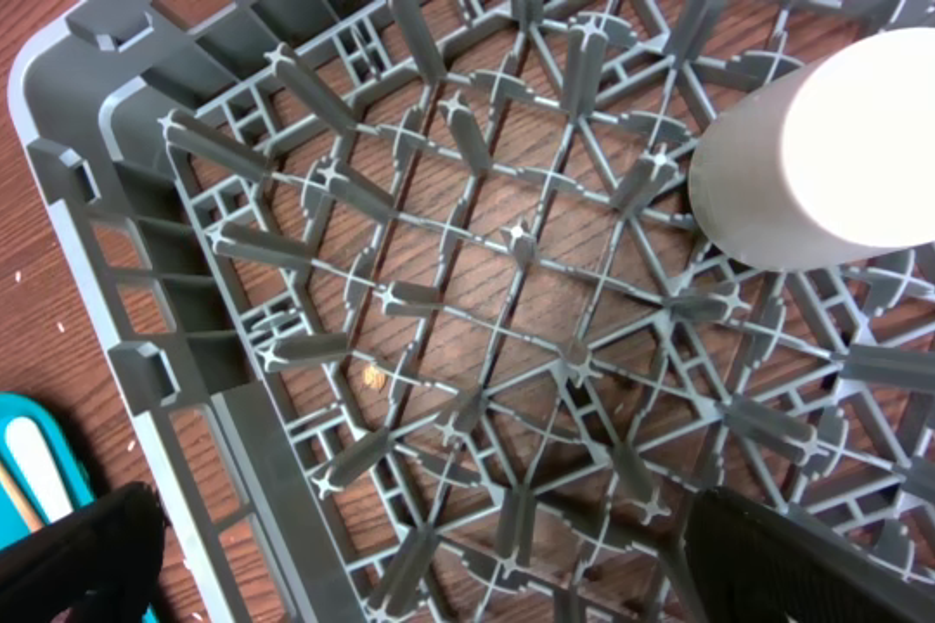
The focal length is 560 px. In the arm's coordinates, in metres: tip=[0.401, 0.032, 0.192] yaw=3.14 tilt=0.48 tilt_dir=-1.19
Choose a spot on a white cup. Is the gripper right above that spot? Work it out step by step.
White cup: at (854, 147)
Where the gripper would land: (497, 386)
Error right in the picture ≈ 0.106 m
Error up in the picture ≈ 0.082 m
Picture right, in the arm's axes = (cos(yaw), sin(yaw)) = (cos(3.14), sin(3.14)) = (-1.000, 0.002)
Picture up, in the arm's axes = (-sin(yaw), cos(yaw)) = (-0.002, -1.000)
Move = error right × picture right + error up × picture up = 0.106 × (-1.000, 0.002) + 0.082 × (-0.002, -1.000) = (-0.106, -0.082) m
Goal = tip + move = (0.401, 0.032) + (-0.106, -0.082) = (0.295, -0.050) m
Length of the move = √((-0.106)² + (-0.082)²) = 0.134 m
Lined up (within 0.02 m)? 0.134 ≥ 0.02, so no
